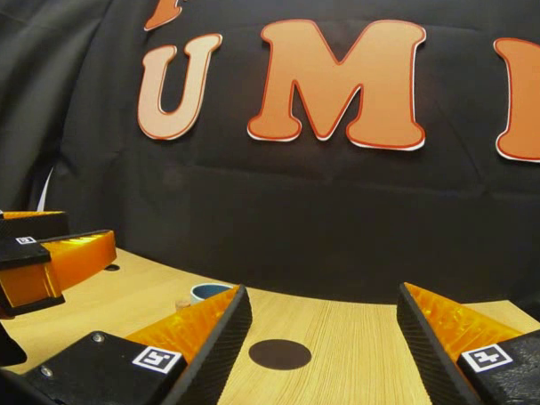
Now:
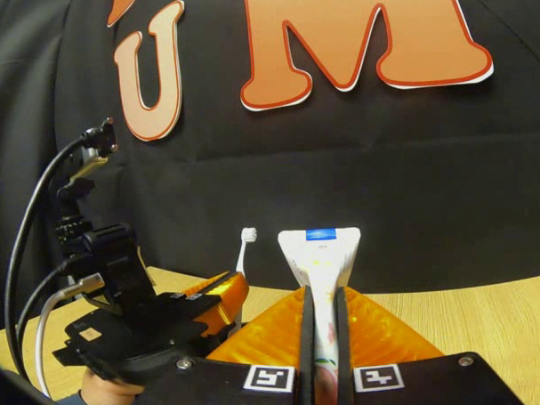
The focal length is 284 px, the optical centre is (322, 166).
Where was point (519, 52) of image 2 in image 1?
[449, 132]
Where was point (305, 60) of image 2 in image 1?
[300, 112]
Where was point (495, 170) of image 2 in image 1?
[413, 211]
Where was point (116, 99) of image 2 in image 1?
[132, 94]
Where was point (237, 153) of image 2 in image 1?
[230, 167]
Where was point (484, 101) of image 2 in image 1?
[414, 162]
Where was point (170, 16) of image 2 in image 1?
[207, 45]
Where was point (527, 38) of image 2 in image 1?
[459, 123]
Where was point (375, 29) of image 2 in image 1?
[353, 102]
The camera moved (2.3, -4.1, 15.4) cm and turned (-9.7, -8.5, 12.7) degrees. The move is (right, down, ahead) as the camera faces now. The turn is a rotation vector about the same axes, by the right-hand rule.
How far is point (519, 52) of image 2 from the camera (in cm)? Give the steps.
Same point in image 1: (449, 132)
Lens distortion: too large to triangulate
Depth by eye ≈ 26.3 cm
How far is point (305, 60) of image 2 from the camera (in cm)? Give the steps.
Same point in image 1: (300, 112)
Lens distortion: too large to triangulate
Depth by eye ≈ 35.9 cm
